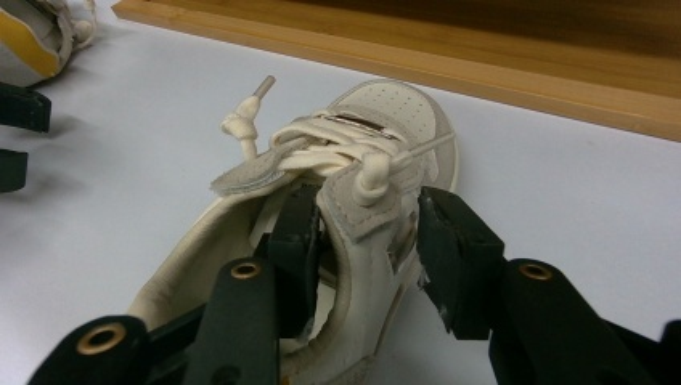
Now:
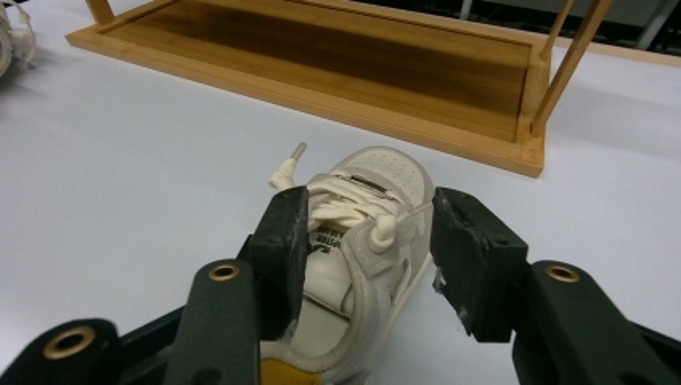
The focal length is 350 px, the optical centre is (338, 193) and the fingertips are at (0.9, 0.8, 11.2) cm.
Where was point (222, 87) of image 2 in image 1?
[286, 53]
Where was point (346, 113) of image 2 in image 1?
[443, 74]
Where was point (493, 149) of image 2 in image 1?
out of view
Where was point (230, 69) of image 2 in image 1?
[294, 29]
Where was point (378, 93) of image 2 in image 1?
[493, 46]
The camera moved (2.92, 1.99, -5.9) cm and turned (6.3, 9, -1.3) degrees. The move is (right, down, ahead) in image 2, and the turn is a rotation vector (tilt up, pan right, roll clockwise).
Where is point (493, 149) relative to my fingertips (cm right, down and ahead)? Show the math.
Same point in image 1: out of view, so can't triangulate
Depth: about 24.4 cm
Right of the camera = (x - centre x) * depth / focal length = (493 - 338) * 24.4 / 350 = 10.8 cm
Down from the camera = (y - centre y) * depth / focal length = (149 - 193) * 24.4 / 350 = -3.1 cm
From the fingertips = (right, down, depth) - fingertips = (10.8, -3.1, 24.4) - (0.9, 0.8, 11.2) = (9.9, -3.9, 13.2) cm
Between the fingers? no
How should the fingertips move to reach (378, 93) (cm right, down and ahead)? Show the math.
Same point in image 1: (493, 46)
Lens distortion: small
With the camera's turn undone = (493, 46) rotated by (-6.3, -9, 1.3) degrees = (429, 99)
Parallax in x = 429 - 378 = 51 px
Pixels from centre = 429 - 338 = 91 px
Depth = (focal length * move right - pixels from centre * move ahead) / parallax = (350 * 2.92 - 91 * (-5.9)) / 51 = (1022 - (-536.9)) / 51 = 1558.9 / 51 = 30.6 cm
Right of the camera = (x - centre x) * depth / focal length = (378 - 338) * 30.6 / 350 = 3.5 cm
Down from the camera = (y - centre y) * depth / focal length = (93 - 193) * 30.6 / 350 = -8.7 cm
From the fingertips = (right, down, depth) - fingertips = (3.5, -8.7, 30.6) - (0.9, 0.8, 11.2) = (2.6, -9.5, 19.4) cm
Between the fingers? no
